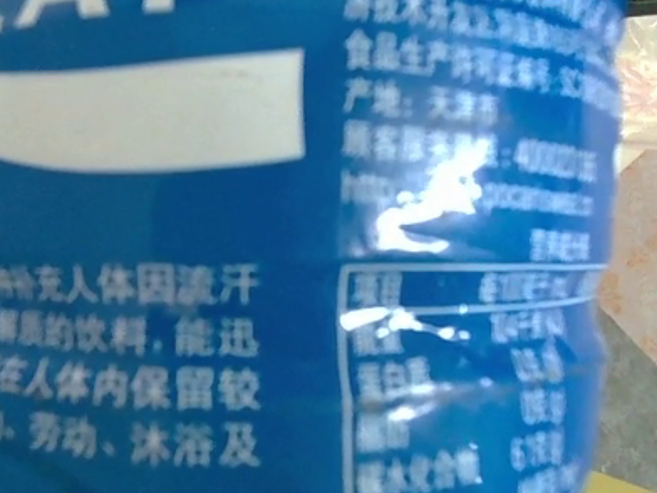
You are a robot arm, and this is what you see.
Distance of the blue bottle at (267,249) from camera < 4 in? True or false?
True.
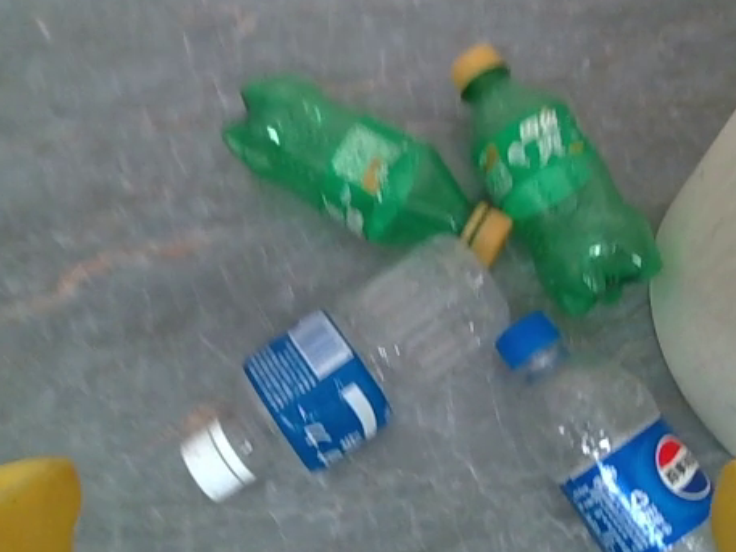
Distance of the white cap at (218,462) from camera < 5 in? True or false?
False.
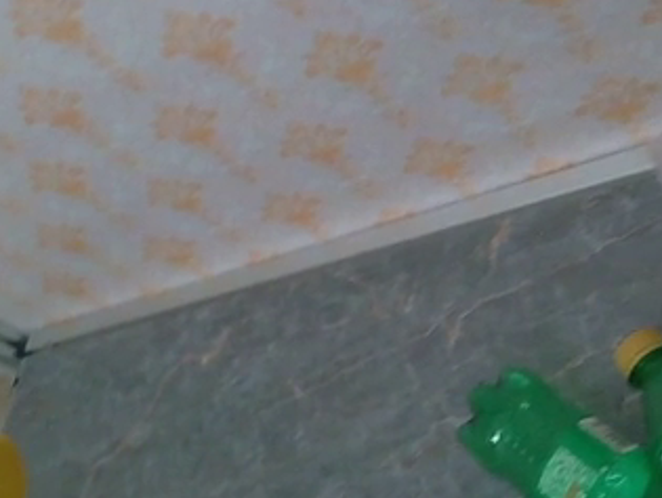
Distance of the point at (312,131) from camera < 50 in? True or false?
True.
